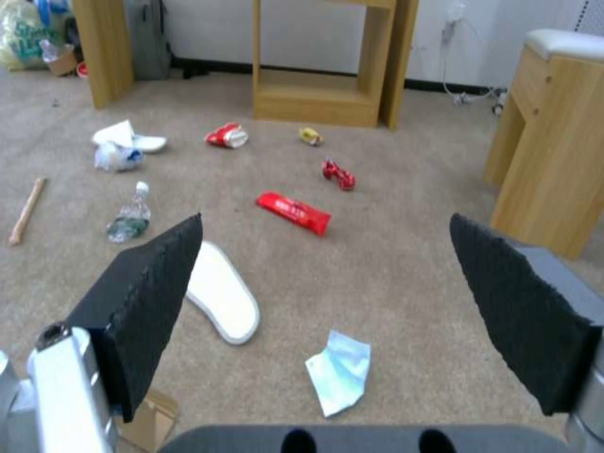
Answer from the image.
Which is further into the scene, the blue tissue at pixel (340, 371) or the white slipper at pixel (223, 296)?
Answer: white slipper
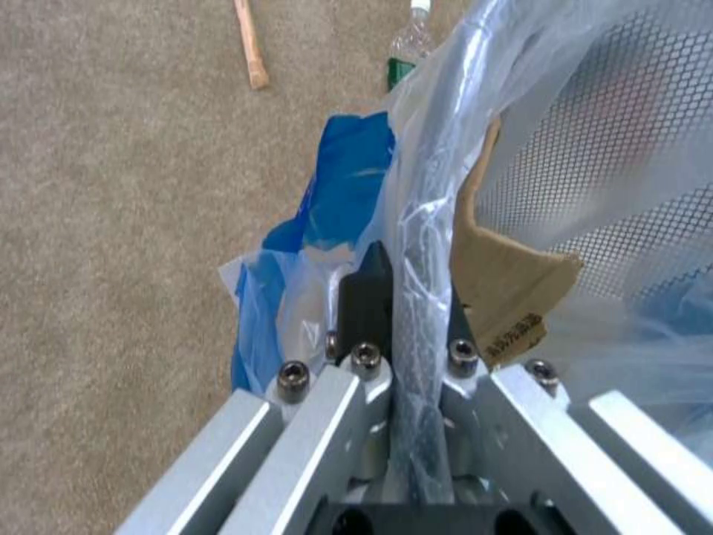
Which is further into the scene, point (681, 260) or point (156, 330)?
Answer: point (156, 330)
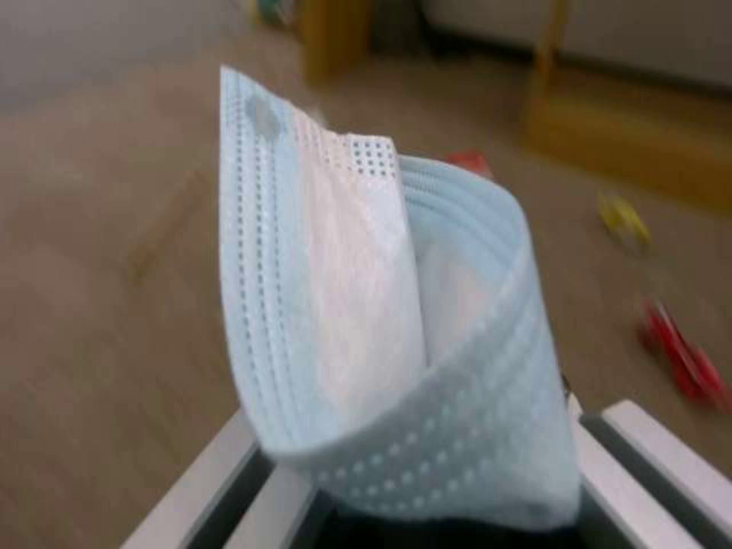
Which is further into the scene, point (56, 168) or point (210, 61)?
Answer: point (210, 61)
